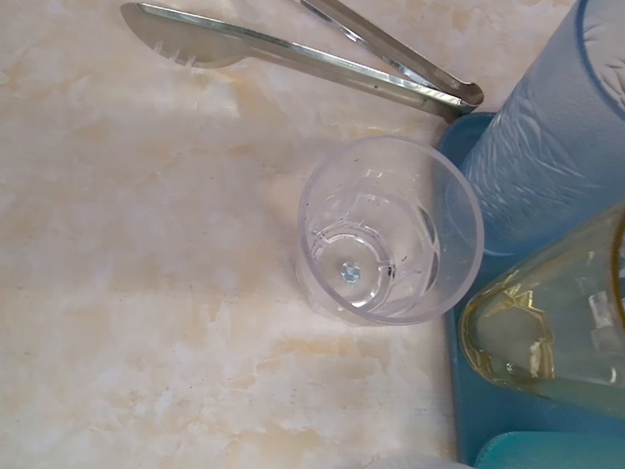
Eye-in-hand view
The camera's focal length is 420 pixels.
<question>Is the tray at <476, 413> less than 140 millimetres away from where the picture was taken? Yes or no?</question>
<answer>No</answer>
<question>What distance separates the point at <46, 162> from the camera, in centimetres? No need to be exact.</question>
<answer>26 centimetres</answer>
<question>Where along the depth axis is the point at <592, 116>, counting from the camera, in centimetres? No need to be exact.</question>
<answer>18 centimetres</answer>
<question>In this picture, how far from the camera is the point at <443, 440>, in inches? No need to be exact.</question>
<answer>10 inches</answer>
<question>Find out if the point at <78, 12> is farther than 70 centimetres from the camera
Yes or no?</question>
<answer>No</answer>
